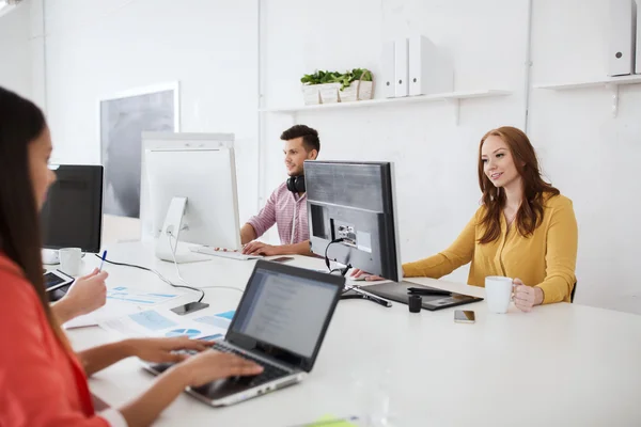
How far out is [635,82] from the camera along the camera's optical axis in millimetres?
2523

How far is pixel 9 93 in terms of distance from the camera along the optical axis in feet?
2.72

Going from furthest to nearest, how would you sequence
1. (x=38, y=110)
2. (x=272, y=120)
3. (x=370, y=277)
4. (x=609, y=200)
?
1. (x=272, y=120)
2. (x=609, y=200)
3. (x=370, y=277)
4. (x=38, y=110)

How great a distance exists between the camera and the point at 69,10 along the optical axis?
648cm

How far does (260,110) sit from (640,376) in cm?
336

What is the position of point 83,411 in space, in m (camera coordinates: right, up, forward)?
(-0.37, -0.31, 0.92)

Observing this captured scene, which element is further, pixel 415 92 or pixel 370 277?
pixel 415 92

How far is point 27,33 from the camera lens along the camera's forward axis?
6.90 m

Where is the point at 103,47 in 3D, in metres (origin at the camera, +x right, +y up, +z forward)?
(-2.25, 1.72, 6.05)

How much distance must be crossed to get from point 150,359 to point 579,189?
229cm

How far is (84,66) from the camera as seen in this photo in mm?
6363

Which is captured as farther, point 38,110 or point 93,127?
point 93,127

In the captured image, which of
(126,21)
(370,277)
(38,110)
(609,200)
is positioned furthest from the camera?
(126,21)

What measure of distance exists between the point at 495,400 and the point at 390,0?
9.54 feet

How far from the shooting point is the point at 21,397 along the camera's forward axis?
0.70 m

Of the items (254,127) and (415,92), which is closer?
(415,92)

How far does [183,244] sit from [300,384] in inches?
77.3

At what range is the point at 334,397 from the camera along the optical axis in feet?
3.50

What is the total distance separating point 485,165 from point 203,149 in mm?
1104

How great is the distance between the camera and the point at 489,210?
2.25m

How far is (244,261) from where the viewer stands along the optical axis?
252 cm

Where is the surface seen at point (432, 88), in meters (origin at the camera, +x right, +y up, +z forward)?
(0.59, 0.67, 3.11)

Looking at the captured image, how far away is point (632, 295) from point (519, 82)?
114 cm
